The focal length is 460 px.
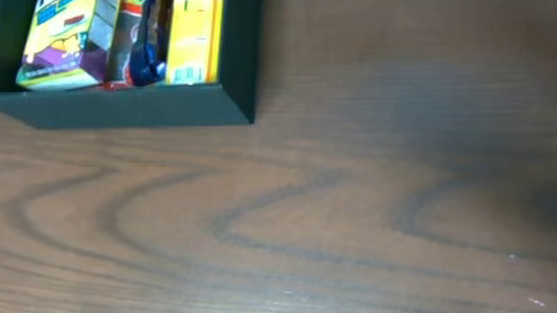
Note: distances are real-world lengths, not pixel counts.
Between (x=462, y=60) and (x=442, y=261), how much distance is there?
0.151 m

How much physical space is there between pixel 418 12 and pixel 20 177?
14.56 inches

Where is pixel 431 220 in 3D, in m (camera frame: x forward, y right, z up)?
(0.328, 0.108, -0.046)

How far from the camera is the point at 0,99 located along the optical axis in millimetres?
341

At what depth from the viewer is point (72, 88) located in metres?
0.365

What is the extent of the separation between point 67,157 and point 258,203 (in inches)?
7.15

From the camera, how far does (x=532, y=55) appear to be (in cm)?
34.6

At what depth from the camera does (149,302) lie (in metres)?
0.351

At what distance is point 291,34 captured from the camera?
390 millimetres

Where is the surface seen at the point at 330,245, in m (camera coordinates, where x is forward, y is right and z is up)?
(0.336, 0.038, -0.066)

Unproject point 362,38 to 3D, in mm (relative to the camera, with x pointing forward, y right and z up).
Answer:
(376, 66, 93)

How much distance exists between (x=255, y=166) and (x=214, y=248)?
72mm

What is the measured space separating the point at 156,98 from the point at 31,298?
20.6cm

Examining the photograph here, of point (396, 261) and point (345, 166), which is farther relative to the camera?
point (345, 166)

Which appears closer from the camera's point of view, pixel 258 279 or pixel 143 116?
pixel 258 279

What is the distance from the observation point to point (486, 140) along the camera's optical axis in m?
0.336

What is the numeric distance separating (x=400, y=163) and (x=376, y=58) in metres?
0.087

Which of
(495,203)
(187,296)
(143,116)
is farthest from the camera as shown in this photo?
(143,116)

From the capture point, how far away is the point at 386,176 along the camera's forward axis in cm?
34.2

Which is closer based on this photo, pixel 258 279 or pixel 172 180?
pixel 258 279

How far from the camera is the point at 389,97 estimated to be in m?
0.359

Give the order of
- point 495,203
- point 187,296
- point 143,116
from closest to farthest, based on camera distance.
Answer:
1. point 495,203
2. point 187,296
3. point 143,116

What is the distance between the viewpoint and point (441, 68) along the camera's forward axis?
0.357m
